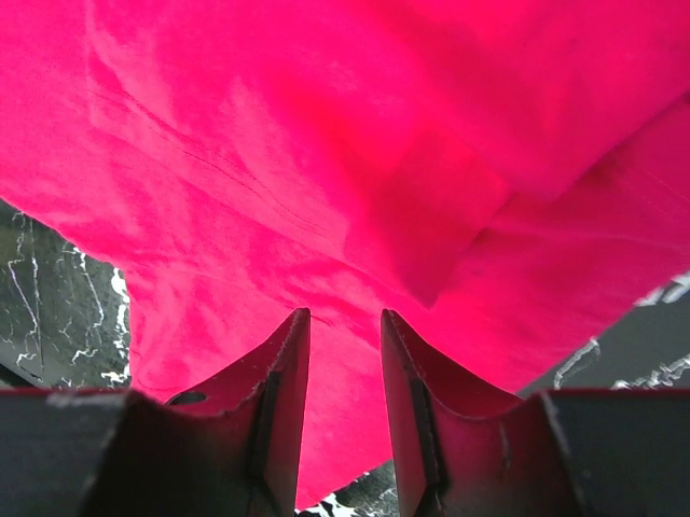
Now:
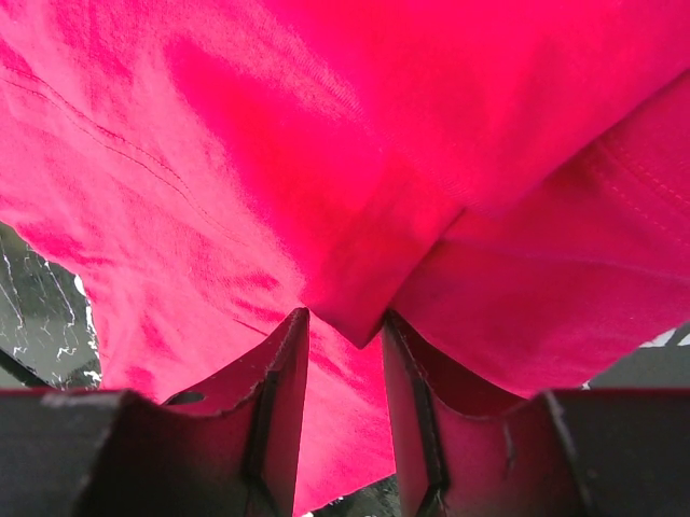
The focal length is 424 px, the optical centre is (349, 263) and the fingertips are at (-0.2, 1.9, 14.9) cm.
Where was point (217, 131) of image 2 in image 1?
[303, 139]
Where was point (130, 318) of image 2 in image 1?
[176, 311]
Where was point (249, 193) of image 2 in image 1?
[330, 190]
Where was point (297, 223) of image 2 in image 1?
[371, 214]
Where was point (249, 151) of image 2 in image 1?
[333, 155]
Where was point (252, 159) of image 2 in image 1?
[336, 162]
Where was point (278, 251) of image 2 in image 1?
[349, 239]
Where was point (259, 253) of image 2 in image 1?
[330, 242]
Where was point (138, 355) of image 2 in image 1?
[180, 347]
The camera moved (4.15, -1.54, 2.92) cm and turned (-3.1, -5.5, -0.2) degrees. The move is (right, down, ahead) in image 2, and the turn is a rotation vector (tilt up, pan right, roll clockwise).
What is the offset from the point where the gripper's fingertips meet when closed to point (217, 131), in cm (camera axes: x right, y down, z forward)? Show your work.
In image 1: (303, 139)
Lens distortion: small
Corrected for the turn = (303, 139) rotated by (3.1, 5.5, 0.2) degrees = (344, 114)
Shift in x = 344 − 217 = 127 px
Pixels from centre = 344 − 349 = -5 px
Depth = (focal length × move right − pixels from centre × move ahead) / shift = (424 × 4.15 − (-5) × 2.92) / 127 = (1759.6 − (-14.6)) / 127 = 1774.2 / 127 = 14.0 cm
Right of the camera = (x − centre x) × depth / focal length = (217 − 349) × 14.0 / 424 = -4.4 cm
Down from the camera = (y − centre y) × depth / focal length = (131 − 263) × 14.0 / 424 = -4.4 cm
From the fingertips = (right, down, depth) − fingertips = (-4.4, -4.4, 14.0) − (-0.2, 1.9, 14.9) = (-4.2, -6.3, -0.9) cm
If I closed now, would that point be between the fingertips? no
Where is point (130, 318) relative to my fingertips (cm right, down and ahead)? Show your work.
In image 1: (176, 311)
Lens distortion: small
Corrected for the turn = (176, 311) rotated by (3.1, 5.5, 0.2) degrees = (222, 286)
Shift in x = 222 − 130 = 92 px
Pixels from centre = 222 − 349 = -127 px
Depth = (focal length × move right − pixels from centre × move ahead) / shift = (424 × 4.15 − (-127) × 2.92) / 92 = (1759.6 − (-370.84)) / 92 = 2130.44 / 92 = 23.2 cm
Right of the camera = (x − centre x) × depth / focal length = (130 − 349) × 23.2 / 424 = -12.0 cm
Down from the camera = (y − centre y) × depth / focal length = (318 − 263) × 23.2 / 424 = 3.0 cm
From the fingertips = (right, down, depth) − fingertips = (-12.0, 3.0, 23.2) − (-0.2, 1.9, 14.9) = (-11.8, 1.1, 8.3) cm
If I closed now, would that point be between the fingertips? no
